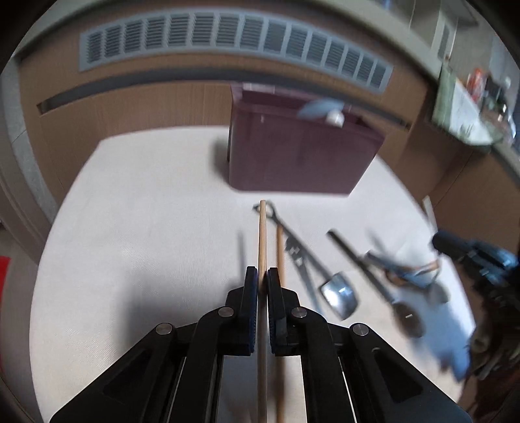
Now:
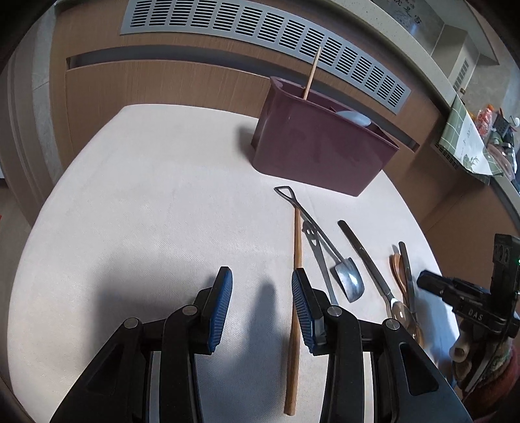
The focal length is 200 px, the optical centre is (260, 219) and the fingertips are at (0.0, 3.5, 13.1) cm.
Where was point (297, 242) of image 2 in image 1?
[280, 264]
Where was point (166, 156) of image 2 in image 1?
[141, 192]
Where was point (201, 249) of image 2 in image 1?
[181, 287]
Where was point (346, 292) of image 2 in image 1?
[338, 311]
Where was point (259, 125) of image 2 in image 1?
[229, 140]
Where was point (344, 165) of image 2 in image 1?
[328, 165]
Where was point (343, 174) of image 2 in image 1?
[329, 174]
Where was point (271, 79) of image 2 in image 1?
[231, 90]
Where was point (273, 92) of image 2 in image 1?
[233, 106]
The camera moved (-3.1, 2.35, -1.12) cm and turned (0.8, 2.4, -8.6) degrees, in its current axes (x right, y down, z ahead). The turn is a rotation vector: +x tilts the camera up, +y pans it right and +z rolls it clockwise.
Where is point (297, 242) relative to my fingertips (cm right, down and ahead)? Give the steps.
Same point in image 1: (280, 264)
Lens distortion: small
Corrected for the turn = (280, 264) rotated by (-0.8, -2.4, 8.6) degrees = (264, 269)
Disparity in x = 264 - 297 = -33 px
Pixels from centre = 264 - 260 = 4 px
Depth = (focal length · move right - pixels from centre · move ahead) / disparity = (200 · (-3.1) - 4 · (-1.12)) / (-33) = (-620 - (-4.48)) / (-33) = -615.52 / (-33) = 18.7 cm
Right of the camera = (x - centre x) · depth / focal length = (297 - 260) · 18.7 / 200 = 3.5 cm
Down from the camera = (y - centre y) · depth / focal length = (242 - 219) · 18.7 / 200 = 2.2 cm
Offset = (right, down, depth) - fingertips = (3.5, 2.2, 18.7) - (0.0, 3.5, 13.1) = (3.5, -1.3, 5.6) cm
Would the fingertips close on that exact spot? no
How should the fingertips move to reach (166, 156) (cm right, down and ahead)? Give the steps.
Same point in image 1: (141, 192)
Lens distortion: too large to triangulate
Depth by eye ≈ 20.9 cm
Right of the camera ≈ -11.1 cm
Down from the camera ≈ -7.4 cm
Offset = (right, down, depth) - fingertips = (-11.1, -7.4, 20.9) - (0.0, 3.5, 13.1) = (-11.1, -10.9, 7.8) cm
Would the fingertips close on that exact spot? no
